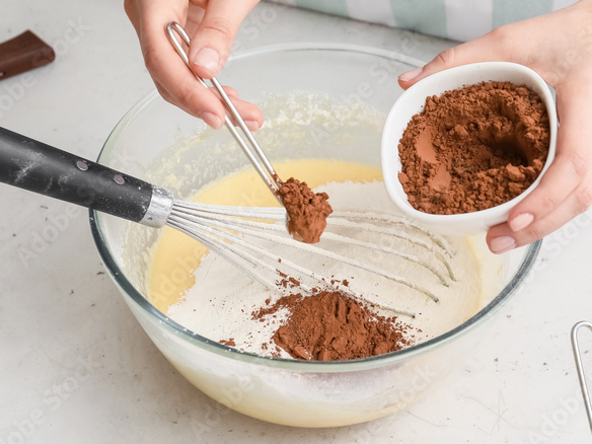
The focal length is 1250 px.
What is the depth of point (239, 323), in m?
0.675
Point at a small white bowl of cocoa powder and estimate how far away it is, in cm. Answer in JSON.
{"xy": [467, 145], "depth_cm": 62.6}
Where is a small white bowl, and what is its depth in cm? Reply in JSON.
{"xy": [417, 105], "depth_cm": 63.7}
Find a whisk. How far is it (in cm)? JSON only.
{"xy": [198, 221], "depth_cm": 65.7}
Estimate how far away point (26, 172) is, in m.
0.594
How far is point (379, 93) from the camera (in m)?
0.766
